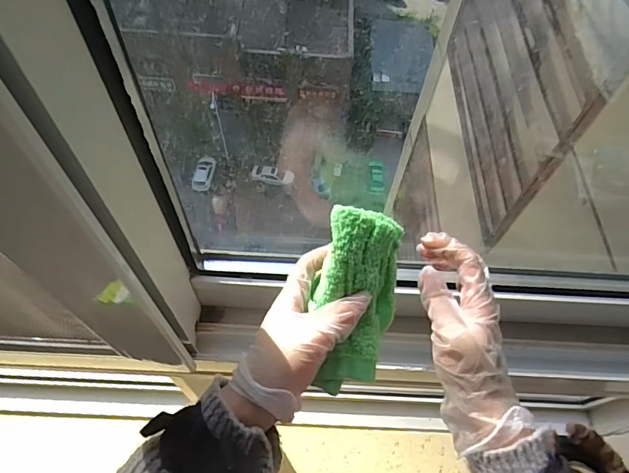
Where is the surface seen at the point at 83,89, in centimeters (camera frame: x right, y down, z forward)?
(-11.5, -7.3, 21.9)

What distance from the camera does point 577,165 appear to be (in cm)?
121.3

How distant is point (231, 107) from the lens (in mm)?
289

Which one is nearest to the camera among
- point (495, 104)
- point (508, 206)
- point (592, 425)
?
point (592, 425)

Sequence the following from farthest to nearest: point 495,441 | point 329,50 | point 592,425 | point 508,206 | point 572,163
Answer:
point 508,206
point 572,163
point 592,425
point 495,441
point 329,50

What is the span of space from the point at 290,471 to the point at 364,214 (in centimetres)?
59.4

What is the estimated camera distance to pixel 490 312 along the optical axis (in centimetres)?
33.3

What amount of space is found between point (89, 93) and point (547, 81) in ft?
5.270

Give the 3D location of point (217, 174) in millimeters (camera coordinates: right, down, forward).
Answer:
(-77, -49, 350)

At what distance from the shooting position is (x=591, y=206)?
1167 mm

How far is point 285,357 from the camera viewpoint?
0.303 m

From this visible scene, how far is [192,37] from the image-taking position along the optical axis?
0.245 metres

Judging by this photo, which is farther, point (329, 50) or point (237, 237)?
point (237, 237)

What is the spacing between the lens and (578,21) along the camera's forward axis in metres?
1.242

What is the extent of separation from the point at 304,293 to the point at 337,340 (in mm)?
44

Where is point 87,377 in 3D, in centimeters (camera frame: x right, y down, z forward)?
(-48.1, 29.8, 93.2)

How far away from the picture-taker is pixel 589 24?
1.224 meters

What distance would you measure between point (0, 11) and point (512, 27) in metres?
1.949

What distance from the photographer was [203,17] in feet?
0.773

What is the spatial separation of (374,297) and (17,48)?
261 mm

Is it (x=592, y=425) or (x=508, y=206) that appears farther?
(x=508, y=206)

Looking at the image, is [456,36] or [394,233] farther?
[456,36]

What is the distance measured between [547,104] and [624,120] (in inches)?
20.00
